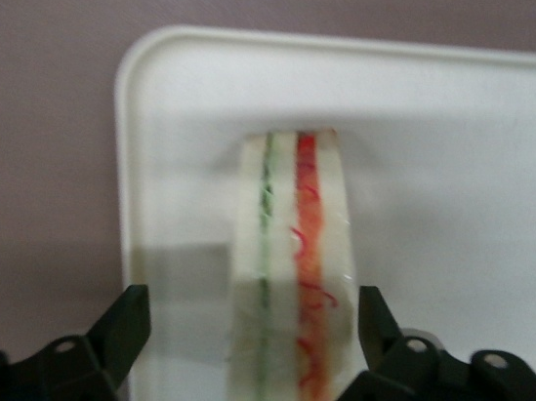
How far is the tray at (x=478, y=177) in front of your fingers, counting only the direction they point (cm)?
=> 5.3
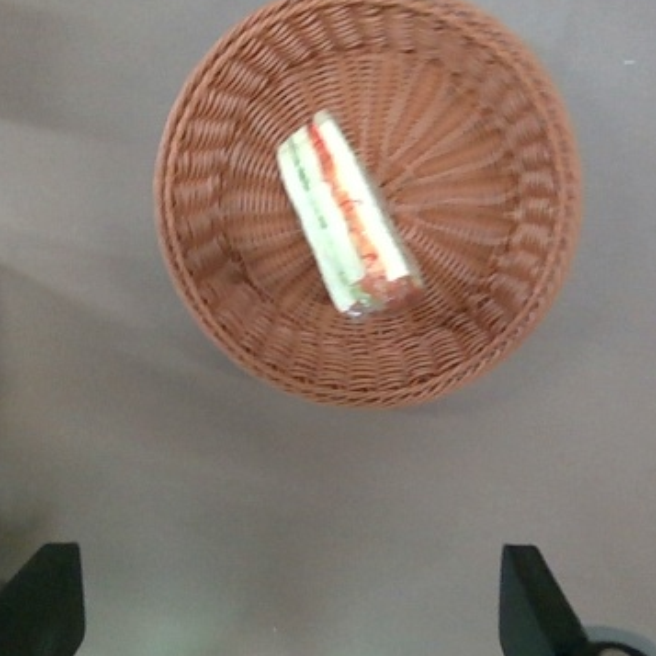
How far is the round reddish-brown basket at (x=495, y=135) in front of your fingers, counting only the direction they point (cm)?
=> 37.5
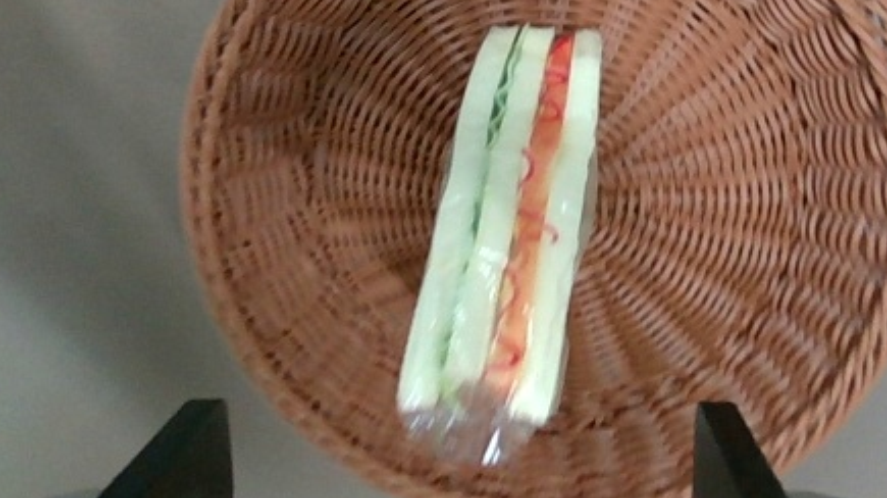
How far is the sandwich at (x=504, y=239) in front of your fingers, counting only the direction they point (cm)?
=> 10.7
